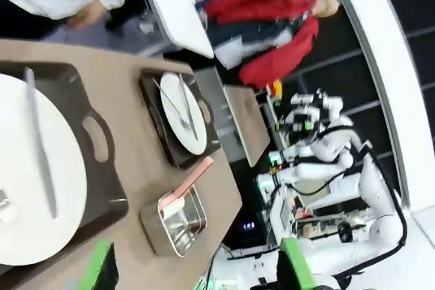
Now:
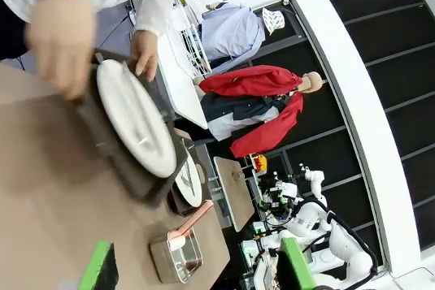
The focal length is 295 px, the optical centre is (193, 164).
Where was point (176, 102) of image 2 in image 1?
[172, 31]
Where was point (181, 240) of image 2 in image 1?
[179, 202]
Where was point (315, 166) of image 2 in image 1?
[334, 91]
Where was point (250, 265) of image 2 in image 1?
[266, 200]
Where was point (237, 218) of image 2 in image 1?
[251, 151]
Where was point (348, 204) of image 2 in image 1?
[366, 132]
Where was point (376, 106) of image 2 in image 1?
[394, 31]
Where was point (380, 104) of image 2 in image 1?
[399, 29]
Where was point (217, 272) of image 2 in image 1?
[227, 224]
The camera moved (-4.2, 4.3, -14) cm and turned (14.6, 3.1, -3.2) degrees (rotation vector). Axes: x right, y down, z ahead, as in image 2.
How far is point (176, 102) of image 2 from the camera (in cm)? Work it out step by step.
Match in image 1: (172, 31)
Lens distortion: too large to triangulate
Depth ≈ 137.9 cm
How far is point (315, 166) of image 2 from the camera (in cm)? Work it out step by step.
Match in image 1: (334, 91)
Lens distortion: too large to triangulate
Depth ≈ 414.1 cm
